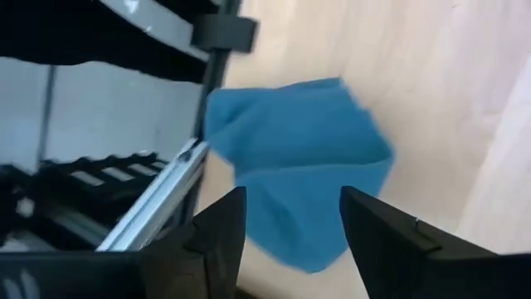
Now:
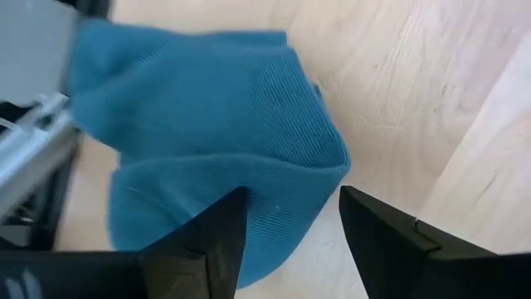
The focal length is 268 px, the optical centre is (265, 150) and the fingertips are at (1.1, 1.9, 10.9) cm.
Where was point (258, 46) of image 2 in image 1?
[323, 88]
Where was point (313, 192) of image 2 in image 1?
[371, 180]
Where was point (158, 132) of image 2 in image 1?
[263, 152]
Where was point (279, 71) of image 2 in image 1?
[339, 104]
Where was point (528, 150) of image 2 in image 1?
out of view
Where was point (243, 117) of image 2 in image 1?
[318, 135]
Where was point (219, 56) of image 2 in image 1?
[298, 99]
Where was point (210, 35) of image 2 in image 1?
[290, 86]
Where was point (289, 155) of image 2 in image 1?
[352, 156]
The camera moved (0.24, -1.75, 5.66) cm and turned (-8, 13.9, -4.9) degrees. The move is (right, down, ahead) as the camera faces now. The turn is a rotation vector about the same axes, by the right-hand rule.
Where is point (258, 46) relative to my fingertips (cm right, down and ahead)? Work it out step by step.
Match in image 1: (323, 88)
Lens distortion: small
With the camera's turn undone = (323, 88) rotated by (8, -13.9, 4.9) degrees = (265, 52)
Shift in x = 265 - 258 = 7 px, too small to triangulate
Depth ≈ 11.5 cm
Right of the camera = (x - centre x) * depth / focal length = (258 - 265) * 11.5 / 268 = -0.3 cm
Down from the camera = (y - centre y) * depth / focal length = (46 - 150) * 11.5 / 268 = -4.5 cm
From the fingertips = (right, down, depth) - fingertips = (-0.3, -4.5, 11.5) - (1.1, 1.9, 10.9) = (-1.4, -6.4, 0.6) cm
If I closed now, would that point be between the fingertips? no
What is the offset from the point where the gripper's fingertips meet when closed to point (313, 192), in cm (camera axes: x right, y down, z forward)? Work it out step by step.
Match in image 1: (371, 180)
Lens distortion: small
With the camera's turn undone = (371, 180) rotated by (8, -13.9, 4.9) degrees = (299, 147)
Shift in y = 147 - 192 = -45 px
Pixels from centre = 147 - 150 = -3 px
Depth = (focal length * move down - pixels from centre * move ahead) / shift = (268 * (-1.75) - (-3) * 5.66) / (-45) = (-469 - (-16.98)) / (-45) = -452.02 / (-45) = 10.0 cm
Right of the camera = (x - centre x) * depth / focal length = (313 - 265) * 10.0 / 268 = 1.8 cm
Down from the camera = (y - centre y) * depth / focal length = (192 - 150) * 10.0 / 268 = 1.6 cm
From the fingertips = (right, down, depth) - fingertips = (1.8, 1.6, 10.0) - (1.1, 1.9, 10.9) = (0.7, -0.3, -0.9) cm
If I closed now, would that point be between the fingertips? yes
